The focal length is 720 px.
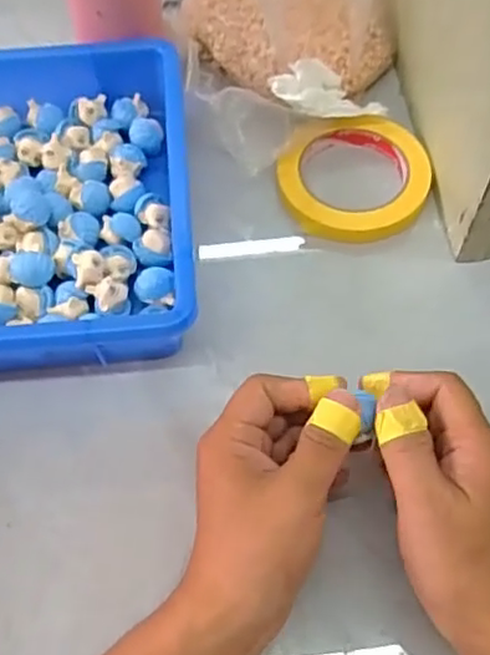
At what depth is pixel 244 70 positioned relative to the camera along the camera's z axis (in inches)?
21.94

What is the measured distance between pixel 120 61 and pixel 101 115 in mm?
41

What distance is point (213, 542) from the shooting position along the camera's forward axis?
1.108 feet

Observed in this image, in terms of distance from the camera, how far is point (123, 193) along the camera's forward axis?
0.51 meters

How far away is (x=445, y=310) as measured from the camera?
0.48 m

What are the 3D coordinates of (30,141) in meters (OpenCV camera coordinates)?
(-0.157, -0.135, 0.531)

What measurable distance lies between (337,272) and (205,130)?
0.14 metres

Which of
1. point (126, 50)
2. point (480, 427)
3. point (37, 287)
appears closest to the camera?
point (480, 427)

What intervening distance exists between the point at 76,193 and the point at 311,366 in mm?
207

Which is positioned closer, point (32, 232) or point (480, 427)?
point (480, 427)

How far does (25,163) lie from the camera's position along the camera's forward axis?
0.53 meters

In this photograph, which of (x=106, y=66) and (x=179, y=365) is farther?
(x=106, y=66)

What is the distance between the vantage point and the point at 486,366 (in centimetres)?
46.6

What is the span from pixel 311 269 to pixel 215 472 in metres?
0.19

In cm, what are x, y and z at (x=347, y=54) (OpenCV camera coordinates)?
(7.9, -20.9, 55.5)

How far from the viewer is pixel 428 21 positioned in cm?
51.4

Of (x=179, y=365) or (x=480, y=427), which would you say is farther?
(x=179, y=365)

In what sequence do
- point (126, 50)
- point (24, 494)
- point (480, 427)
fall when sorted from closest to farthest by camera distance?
point (480, 427), point (24, 494), point (126, 50)

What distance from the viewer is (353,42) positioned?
553 mm

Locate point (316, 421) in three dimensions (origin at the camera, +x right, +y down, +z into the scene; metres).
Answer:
(0.036, 0.048, 0.361)

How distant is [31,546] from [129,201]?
239 millimetres

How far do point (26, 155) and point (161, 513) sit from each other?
11.01 inches

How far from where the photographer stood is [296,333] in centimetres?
48.0
